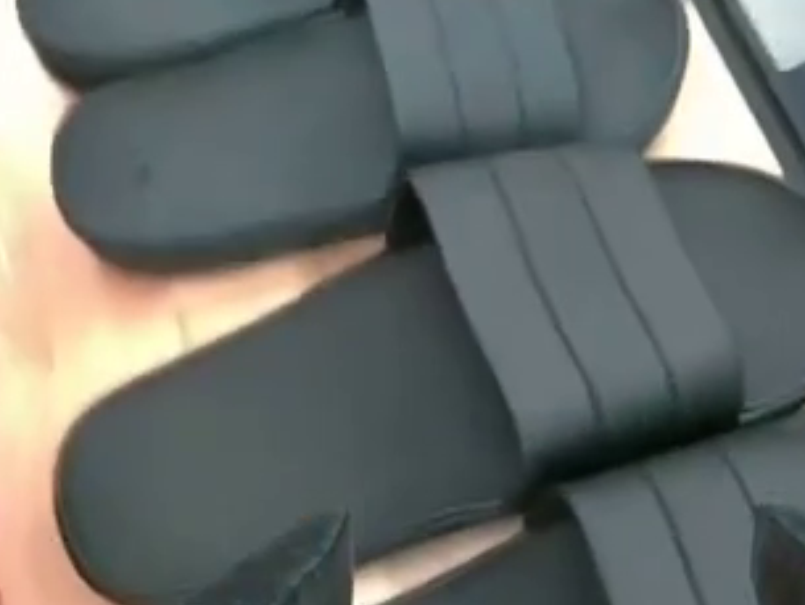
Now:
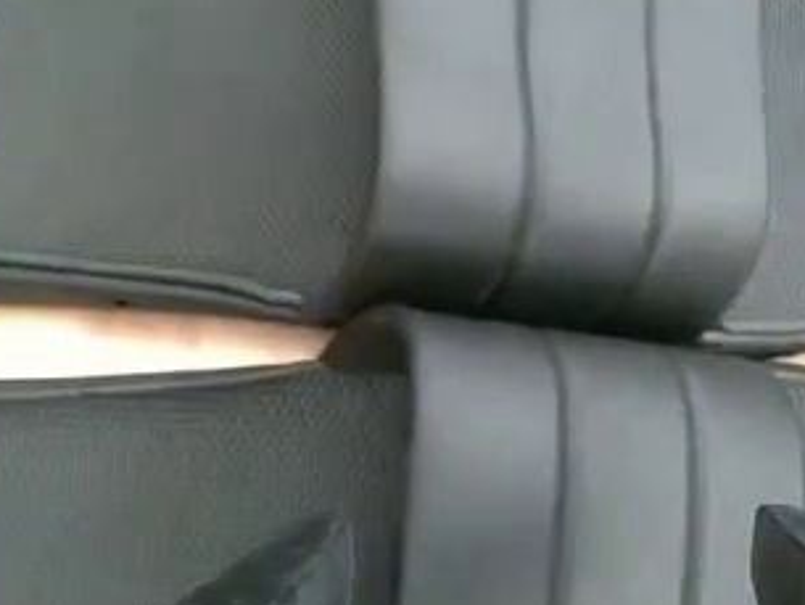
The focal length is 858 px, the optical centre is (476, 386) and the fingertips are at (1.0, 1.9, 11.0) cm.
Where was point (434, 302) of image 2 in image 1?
[574, 472]
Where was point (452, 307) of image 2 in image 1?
[585, 470]
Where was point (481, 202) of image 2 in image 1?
[572, 411]
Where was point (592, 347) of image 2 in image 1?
[668, 459]
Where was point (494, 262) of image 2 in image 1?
[594, 438]
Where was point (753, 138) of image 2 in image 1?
[706, 303]
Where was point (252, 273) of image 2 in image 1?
[469, 498]
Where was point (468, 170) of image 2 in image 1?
[557, 399]
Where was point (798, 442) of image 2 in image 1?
out of view
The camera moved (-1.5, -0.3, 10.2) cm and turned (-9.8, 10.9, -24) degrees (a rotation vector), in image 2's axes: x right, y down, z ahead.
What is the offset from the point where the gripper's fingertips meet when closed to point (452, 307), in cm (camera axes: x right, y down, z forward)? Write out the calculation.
Match in image 1: (585, 470)
Lens distortion: small
Corrected for the turn = (585, 470) rotated by (9.8, -10.9, 24) degrees = (412, 330)
Shift in x = 412 - 452 = -40 px
Pixels from centre = 412 - 476 = -64 px
Depth = (focal length * move right - pixels from centre * move ahead) / shift = (858 * (-1.5) - (-64) * 10.2) / (-40) = (-1287 - (-652.8)) / (-40) = -634.2 / (-40) = 15.9 cm
Right of the camera = (x - centre x) * depth / focal length = (452 - 476) * 15.9 / 858 = -0.4 cm
Down from the camera = (y - centre y) * depth / focal length = (307 - 386) * 15.9 / 858 = -1.5 cm
Offset = (right, down, depth) - fingertips = (-0.4, -1.5, 15.9) - (1.0, 1.9, 11.0) = (-1.4, -3.4, 4.9) cm
Between the fingers? no
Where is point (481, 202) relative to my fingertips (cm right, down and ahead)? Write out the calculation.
Match in image 1: (572, 411)
Lens distortion: small
Corrected for the turn = (572, 411) rotated by (9.8, -10.9, 24) degrees = (425, 271)
Shift in y = 271 - 202 = 69 px
Pixels from centre = 271 - 386 = -115 px
Depth = (focal length * move down - pixels from centre * move ahead) / shift = (858 * (-0.3) - (-115) * 10.2) / 69 = (-257.4 - (-1173)) / 69 = 915.6 / 69 = 13.3 cm
Right of the camera = (x - centre x) * depth / focal length = (481 - 476) * 13.3 / 858 = 0.1 cm
Down from the camera = (y - centre y) * depth / focal length = (202 - 386) * 13.3 / 858 = -2.9 cm
Offset = (right, down, depth) - fingertips = (0.1, -2.9, 13.3) - (1.0, 1.9, 11.0) = (-0.9, -4.8, 2.3) cm
Between the fingers? no
